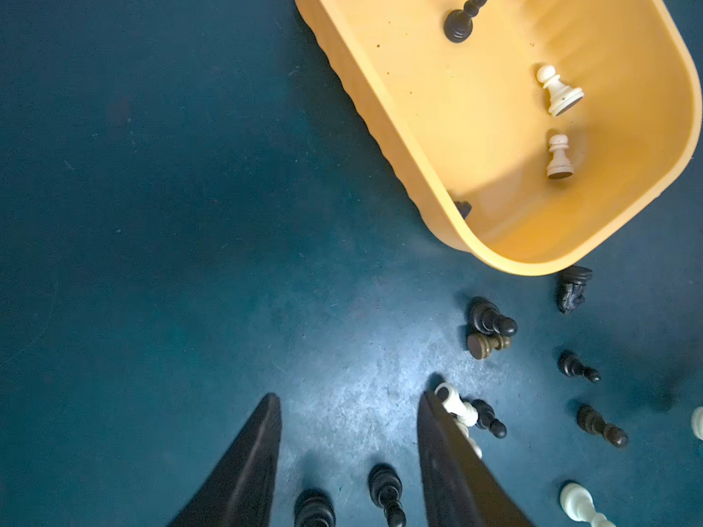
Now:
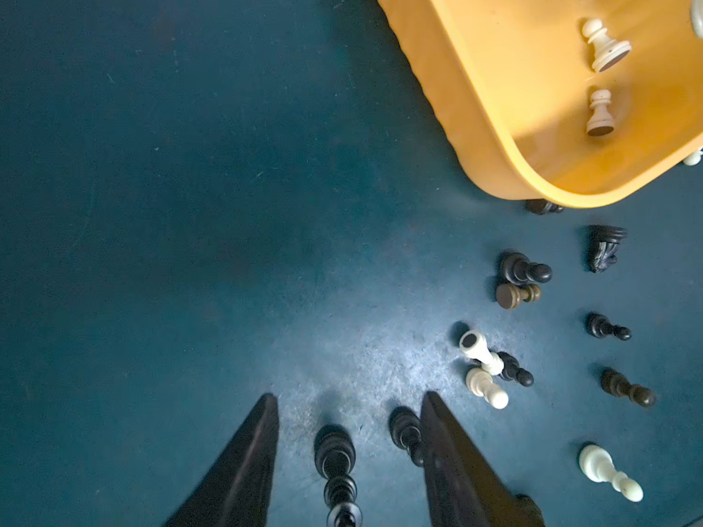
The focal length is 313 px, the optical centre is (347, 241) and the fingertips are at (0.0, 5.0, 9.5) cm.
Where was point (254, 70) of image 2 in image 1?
[212, 144]
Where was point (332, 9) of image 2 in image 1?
[288, 76]
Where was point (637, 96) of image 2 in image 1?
[594, 140]
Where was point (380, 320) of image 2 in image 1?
[353, 379]
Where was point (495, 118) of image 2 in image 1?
[439, 192]
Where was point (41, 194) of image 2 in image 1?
[3, 286]
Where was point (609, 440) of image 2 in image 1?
[589, 477]
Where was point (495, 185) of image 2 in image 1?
[455, 244]
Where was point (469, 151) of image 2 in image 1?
[426, 212]
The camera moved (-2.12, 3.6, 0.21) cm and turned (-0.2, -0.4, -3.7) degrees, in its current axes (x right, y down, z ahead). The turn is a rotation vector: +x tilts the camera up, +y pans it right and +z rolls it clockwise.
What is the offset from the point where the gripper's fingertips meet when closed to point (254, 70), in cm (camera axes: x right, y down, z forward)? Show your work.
In image 1: (212, 144)
Lens distortion: small, but non-square pixels can throw off triangulation
Depth by eye ≈ 19.4 cm
Right of the camera ≈ -5.8 cm
Down from the camera ≈ -9.9 cm
From the fingertips = (right, down, depth) - fingertips = (-5.8, -9.9, 19.4) - (0.0, 5.0, 9.5) = (-5.8, -14.9, 9.9) cm
Between the fingers? no
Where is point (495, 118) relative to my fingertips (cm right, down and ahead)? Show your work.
In image 1: (439, 192)
Lens distortion: small
Corrected for the turn = (439, 192) rotated by (0.2, 0.4, 3.7) degrees = (444, 197)
Shift in y = 197 - 118 = 79 px
Pixels from centre = 197 - 241 = -44 px
Depth = (focal length · move down - pixels from centre · move ahead) / shift = (313 · 3.6 - (-44) · 0.21) / 79 = (1126.8 - (-9.24)) / 79 = 1136.04 / 79 = 14.4 cm
Right of the camera ≈ 6.8 cm
Down from the camera ≈ -5.3 cm
From the fingertips = (right, down, depth) - fingertips = (6.8, -5.3, 14.4) - (0.0, 5.0, 9.5) = (6.8, -10.3, 4.9) cm
Between the fingers? no
